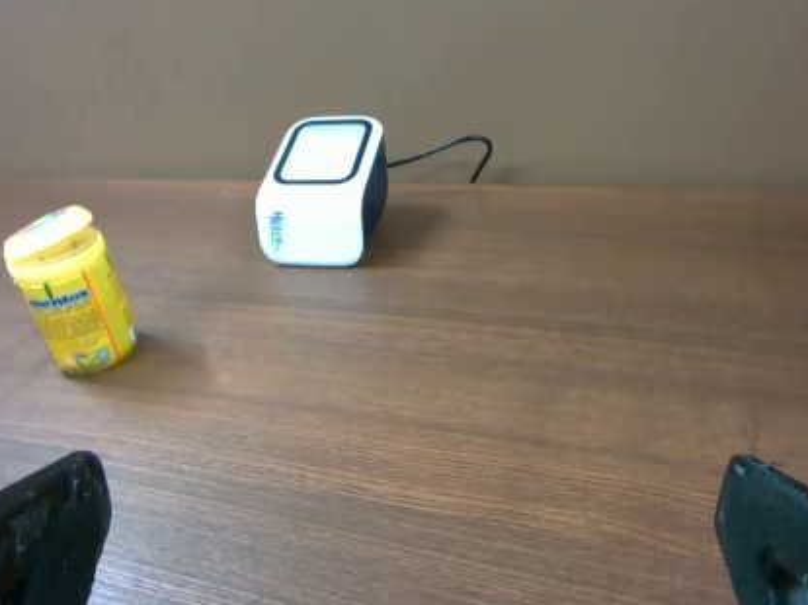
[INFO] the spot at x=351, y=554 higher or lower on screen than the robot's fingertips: Lower.
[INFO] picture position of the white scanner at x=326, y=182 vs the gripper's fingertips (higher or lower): Higher.
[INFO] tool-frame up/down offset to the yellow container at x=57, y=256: Down by 3.6 in.
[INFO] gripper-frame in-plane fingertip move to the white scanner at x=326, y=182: Left by 2.8 in; down by 3.5 in.
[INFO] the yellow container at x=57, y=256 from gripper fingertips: 14.2 in.
